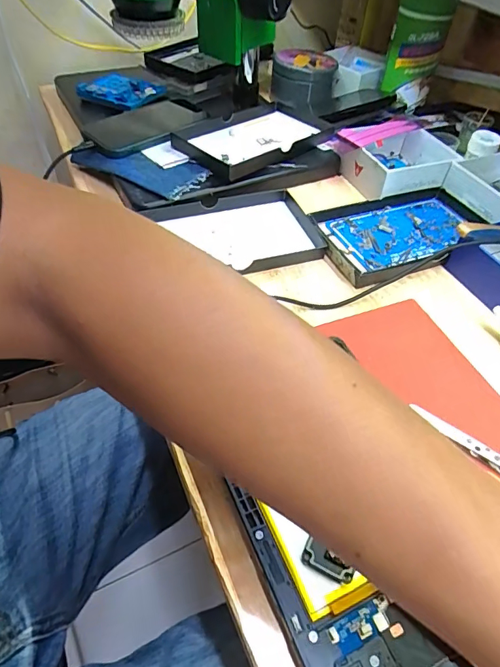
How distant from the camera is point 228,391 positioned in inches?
5.38

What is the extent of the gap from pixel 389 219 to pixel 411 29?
0.313 metres

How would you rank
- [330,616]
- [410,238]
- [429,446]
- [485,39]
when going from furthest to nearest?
[485,39]
[410,238]
[330,616]
[429,446]

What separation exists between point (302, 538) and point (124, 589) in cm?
81.8

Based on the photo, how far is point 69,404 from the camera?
0.508m

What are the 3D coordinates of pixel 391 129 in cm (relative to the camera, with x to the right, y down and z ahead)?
(16.5, -23.8, 49.7)

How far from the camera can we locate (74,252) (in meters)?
0.149

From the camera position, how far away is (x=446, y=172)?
0.476m

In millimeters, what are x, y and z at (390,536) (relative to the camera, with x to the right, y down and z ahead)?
(41, 59, 125)

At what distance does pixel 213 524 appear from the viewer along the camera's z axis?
25.5cm

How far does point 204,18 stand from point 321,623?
23.17 inches

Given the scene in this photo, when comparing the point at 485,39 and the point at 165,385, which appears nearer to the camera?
the point at 165,385

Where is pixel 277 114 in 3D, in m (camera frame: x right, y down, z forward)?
(0.036, -0.283, 0.554)

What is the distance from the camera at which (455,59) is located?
0.664m

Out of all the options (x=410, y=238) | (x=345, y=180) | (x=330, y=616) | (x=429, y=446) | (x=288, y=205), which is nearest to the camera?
(x=429, y=446)

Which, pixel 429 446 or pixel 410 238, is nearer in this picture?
pixel 429 446

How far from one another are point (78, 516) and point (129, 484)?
2.46 inches

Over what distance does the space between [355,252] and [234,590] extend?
30.4 centimetres

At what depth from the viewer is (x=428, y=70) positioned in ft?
1.963

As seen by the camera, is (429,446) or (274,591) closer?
(429,446)

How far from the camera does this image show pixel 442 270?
41.4 cm

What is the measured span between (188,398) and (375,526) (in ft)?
0.224

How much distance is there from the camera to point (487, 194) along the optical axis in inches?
19.47
